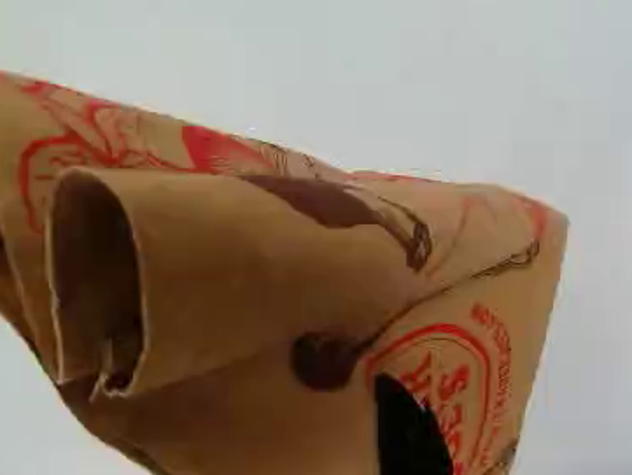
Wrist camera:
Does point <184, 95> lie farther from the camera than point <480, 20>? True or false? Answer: True
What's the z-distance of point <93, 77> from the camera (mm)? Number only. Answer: 993
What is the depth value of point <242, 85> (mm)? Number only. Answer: 881
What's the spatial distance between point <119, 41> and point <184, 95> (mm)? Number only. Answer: 181
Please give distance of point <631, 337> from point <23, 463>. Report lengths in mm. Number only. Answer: 1320
